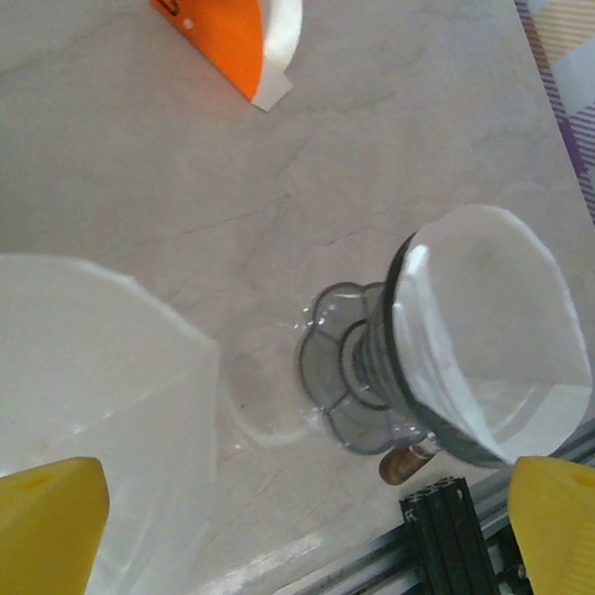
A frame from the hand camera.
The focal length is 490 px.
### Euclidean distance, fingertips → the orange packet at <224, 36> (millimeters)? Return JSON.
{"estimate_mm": 370}

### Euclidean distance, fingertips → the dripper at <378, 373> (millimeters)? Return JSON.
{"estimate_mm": 116}

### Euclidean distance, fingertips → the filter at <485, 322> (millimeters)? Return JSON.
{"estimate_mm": 171}

